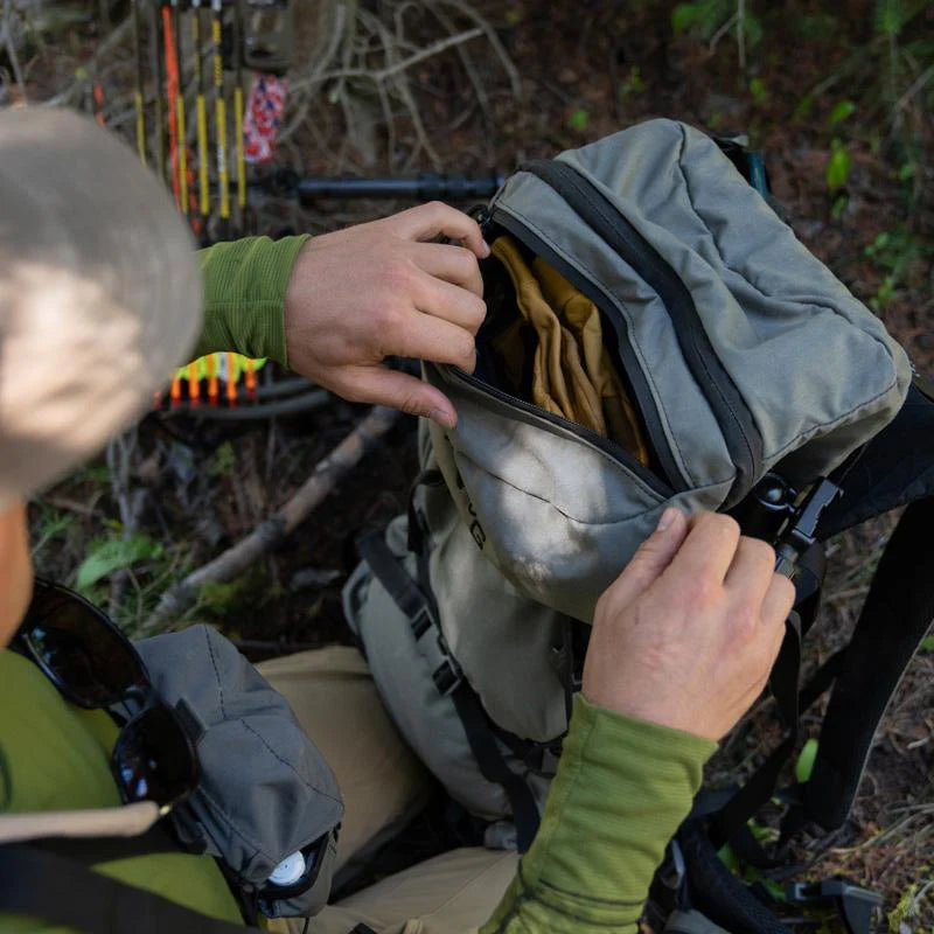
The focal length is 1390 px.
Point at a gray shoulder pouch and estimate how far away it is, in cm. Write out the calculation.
Position in the image: (250, 773)
Edges: (185, 631), (311, 913)
Span in pixels = √((311 − 185)² + (913 − 631)²) = 309 px
Real span ≈ 18.4 cm
Distance from the camera = focal length × real span ÷ span in pixels = 1390 × 18.4 ÷ 309 = 82.8 cm
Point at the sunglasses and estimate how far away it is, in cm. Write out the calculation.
Position in the image: (111, 685)
Edges: (36, 580), (183, 797)
Span in pixels = √((183 − 36)² + (797 − 580)²) = 262 px
Real span ≈ 15.0 cm
Distance from the camera = focal length × real span ÷ span in pixels = 1390 × 15.0 ÷ 262 = 79.6 cm
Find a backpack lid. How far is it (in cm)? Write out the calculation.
Position in the image: (677, 352)
Edges: (509, 579), (768, 208)
Span in pixels = √((768 − 509)² + (579 − 208)²) = 452 px
Real span ≈ 26.4 cm
Distance from the camera = focal length × real span ÷ span in pixels = 1390 × 26.4 ÷ 452 = 81.2 cm
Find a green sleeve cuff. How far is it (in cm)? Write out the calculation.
Position in the image: (246, 295)
Edges: (236, 352), (259, 237)
Span in pixels = √((259 − 236)² + (352 − 237)²) = 117 px
Real span ≈ 7.1 cm
Distance from the camera = focal length × real span ÷ span in pixels = 1390 × 7.1 ÷ 117 = 84.4 cm
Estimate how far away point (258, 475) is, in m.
1.381
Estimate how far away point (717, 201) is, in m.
0.857
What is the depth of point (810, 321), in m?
0.784
